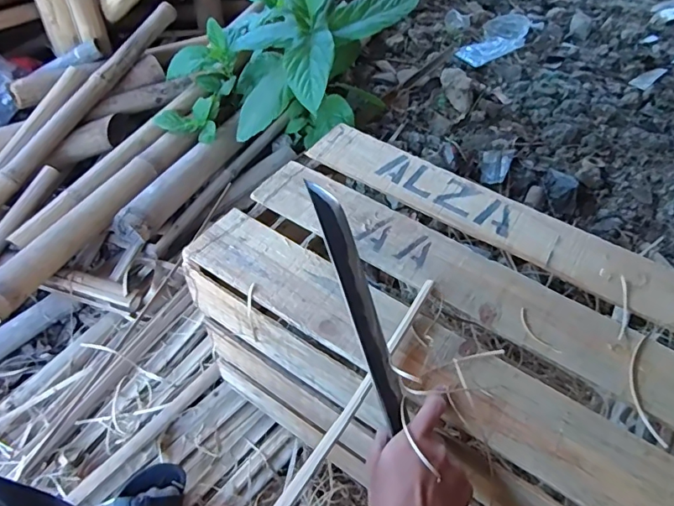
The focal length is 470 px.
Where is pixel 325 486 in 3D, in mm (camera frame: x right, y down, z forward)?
(-19, 368, 741)

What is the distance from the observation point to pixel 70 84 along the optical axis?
110.8 cm

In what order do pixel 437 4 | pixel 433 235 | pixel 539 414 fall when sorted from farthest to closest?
pixel 437 4 → pixel 433 235 → pixel 539 414

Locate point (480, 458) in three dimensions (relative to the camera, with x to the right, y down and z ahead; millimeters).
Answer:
(136, 195, 446)

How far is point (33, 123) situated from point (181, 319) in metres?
0.57

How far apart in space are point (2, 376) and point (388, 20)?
1030mm

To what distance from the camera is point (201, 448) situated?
2.573 ft

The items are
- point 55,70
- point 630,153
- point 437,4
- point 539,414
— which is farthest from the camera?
point 437,4

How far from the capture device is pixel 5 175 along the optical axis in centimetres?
98.4

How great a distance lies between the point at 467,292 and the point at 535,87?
1.23 metres

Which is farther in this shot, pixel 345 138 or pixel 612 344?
pixel 345 138

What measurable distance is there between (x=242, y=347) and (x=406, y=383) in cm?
28.0

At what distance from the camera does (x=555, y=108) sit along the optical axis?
4.727ft

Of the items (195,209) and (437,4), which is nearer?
(195,209)

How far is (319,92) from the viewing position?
920 millimetres

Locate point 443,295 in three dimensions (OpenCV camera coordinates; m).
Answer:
(0.123, 0.049, 0.541)

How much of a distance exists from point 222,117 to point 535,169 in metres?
0.84

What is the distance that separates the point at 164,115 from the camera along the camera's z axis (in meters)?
1.13

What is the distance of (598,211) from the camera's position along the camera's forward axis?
1.22 m

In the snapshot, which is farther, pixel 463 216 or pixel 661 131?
pixel 661 131

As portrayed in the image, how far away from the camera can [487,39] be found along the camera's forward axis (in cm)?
165.7

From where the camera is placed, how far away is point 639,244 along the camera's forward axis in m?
1.15
